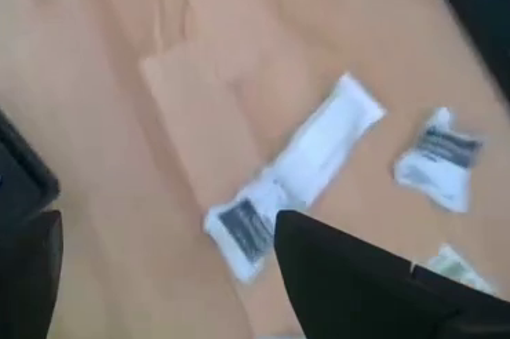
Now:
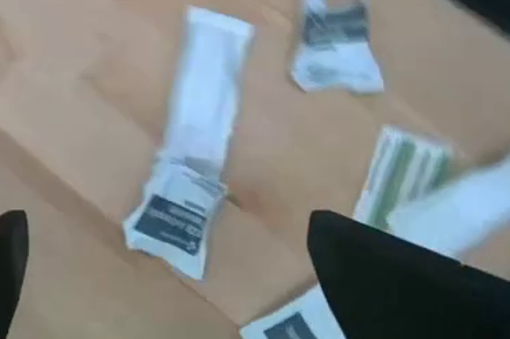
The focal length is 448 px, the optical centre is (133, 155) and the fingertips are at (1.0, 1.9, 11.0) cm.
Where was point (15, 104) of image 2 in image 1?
[169, 76]
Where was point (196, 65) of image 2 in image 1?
[325, 118]
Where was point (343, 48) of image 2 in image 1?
[444, 165]
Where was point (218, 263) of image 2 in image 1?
[266, 280]
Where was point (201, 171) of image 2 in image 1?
[290, 200]
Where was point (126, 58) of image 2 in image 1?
[273, 85]
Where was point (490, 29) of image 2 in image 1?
out of view
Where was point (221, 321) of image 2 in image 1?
[243, 326]
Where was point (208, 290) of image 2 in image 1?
[247, 296]
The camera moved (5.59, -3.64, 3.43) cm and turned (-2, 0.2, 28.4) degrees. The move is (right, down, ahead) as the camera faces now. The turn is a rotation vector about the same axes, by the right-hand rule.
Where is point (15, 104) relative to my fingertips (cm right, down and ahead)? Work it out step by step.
Match in image 1: (169, 76)
Lens distortion: small
Corrected for the turn = (169, 76) rotated by (2, -0.2, -28.4) degrees = (122, 53)
Disparity in x = 122 - 15 = 107 px
Pixels from centre = 122 - 133 = -11 px
Depth = (focal length * move right - pixels from centre * move ahead) / disparity = (448 * 5.59 - (-11) * 3.43) / 107 = (2504.32 - (-37.73)) / 107 = 2542.05 / 107 = 23.8 cm
Right of the camera = (x - centre x) * depth / focal length = (15 - 133) * 23.8 / 448 = -6.3 cm
Down from the camera = (y - centre y) * depth / focal length = (104 - 155) * 23.8 / 448 = -2.7 cm
Offset = (right, down, depth) - fingertips = (-6.3, -2.7, 23.8) - (1.0, 1.9, 11.0) = (-7.3, -4.6, 12.8) cm
Is that point where the fingertips would close? no
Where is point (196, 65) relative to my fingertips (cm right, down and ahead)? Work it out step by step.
Match in image 1: (325, 118)
Lens distortion: small
Corrected for the turn = (325, 118) rotated by (2, -0.2, -28.4) degrees = (280, 16)
Disparity in x = 280 - 196 = 84 px
Pixels from centre = 280 - 133 = 147 px
Depth = (focal length * move right - pixels from centre * move ahead) / disparity = (448 * 5.59 - 147 * 3.43) / 84 = (2504.32 - 504.21) / 84 = 2000.11 / 84 = 23.8 cm
Right of the camera = (x - centre x) * depth / focal length = (196 - 133) * 23.8 / 448 = 3.3 cm
Down from the camera = (y - centre y) * depth / focal length = (65 - 155) * 23.8 / 448 = -4.8 cm
Offset = (right, down, depth) - fingertips = (3.3, -4.8, 23.8) - (1.0, 1.9, 11.0) = (2.3, -6.7, 12.8) cm
Is that point where the fingertips would close? no
